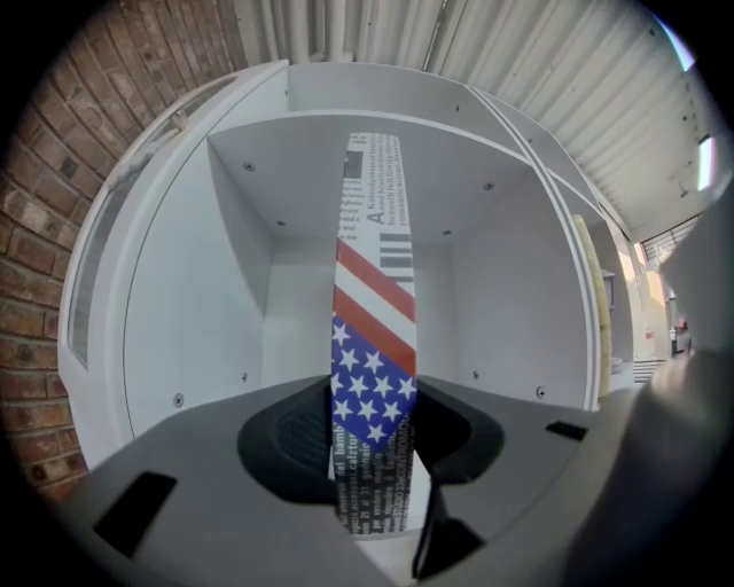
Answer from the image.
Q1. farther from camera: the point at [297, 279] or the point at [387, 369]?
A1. the point at [297, 279]

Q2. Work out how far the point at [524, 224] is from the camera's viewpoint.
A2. 16.7 cm

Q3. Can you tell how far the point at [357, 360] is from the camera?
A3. 7.5 cm

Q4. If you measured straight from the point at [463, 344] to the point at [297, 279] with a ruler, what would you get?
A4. 34.4 cm

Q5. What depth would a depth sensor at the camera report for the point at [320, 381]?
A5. 8.0 cm

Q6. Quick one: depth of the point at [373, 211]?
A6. 9.2 cm

